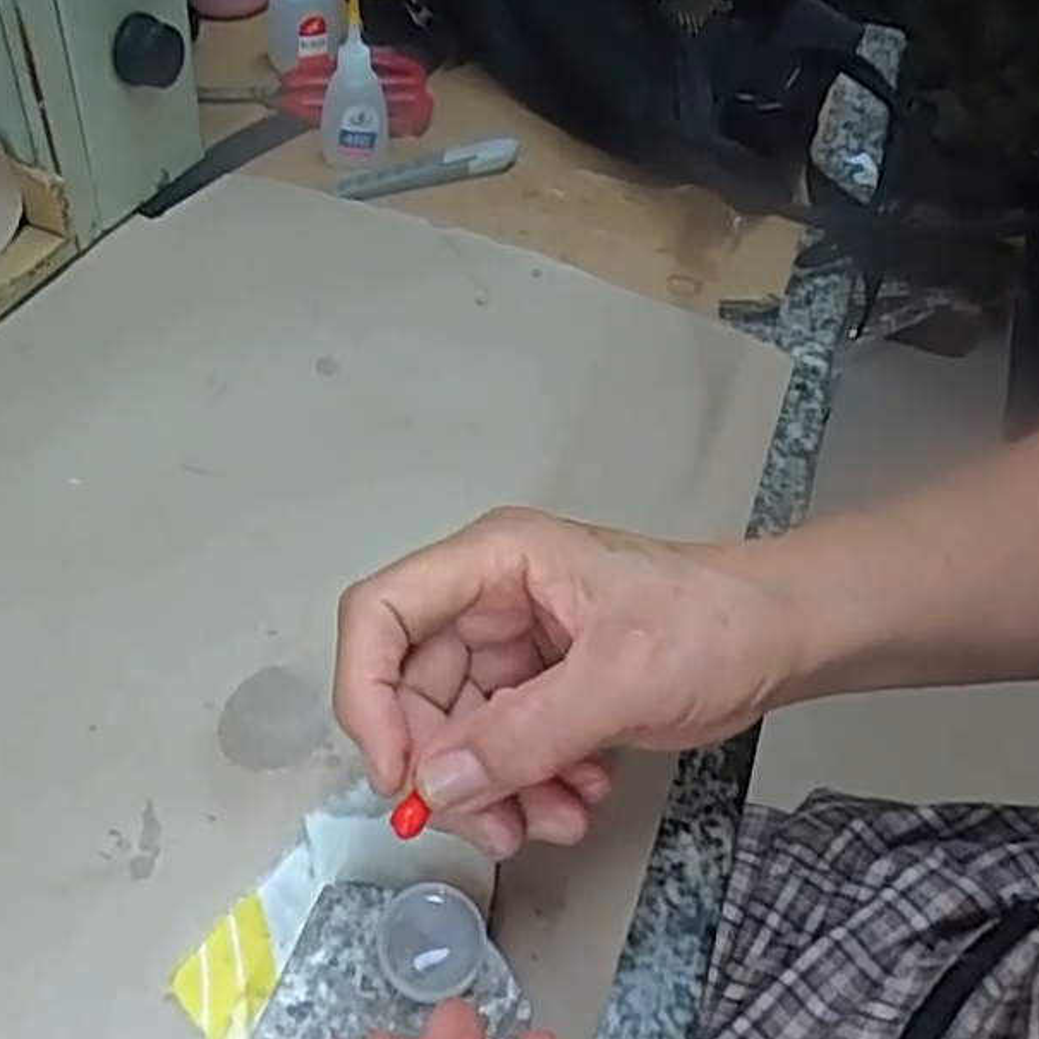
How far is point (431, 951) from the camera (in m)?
0.252
